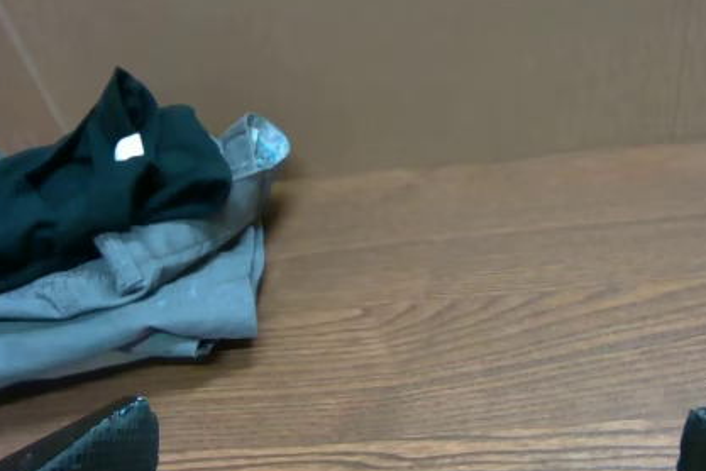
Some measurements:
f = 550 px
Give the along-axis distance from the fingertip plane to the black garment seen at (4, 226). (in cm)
25.3 centimeters.
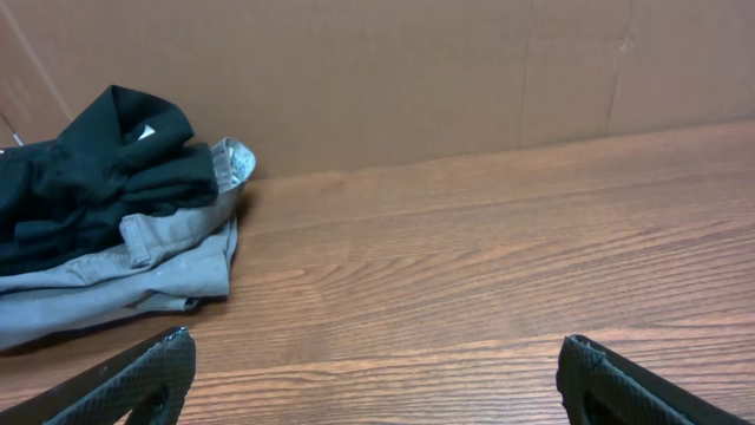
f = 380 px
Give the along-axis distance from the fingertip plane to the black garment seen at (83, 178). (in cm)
25.4 centimeters.
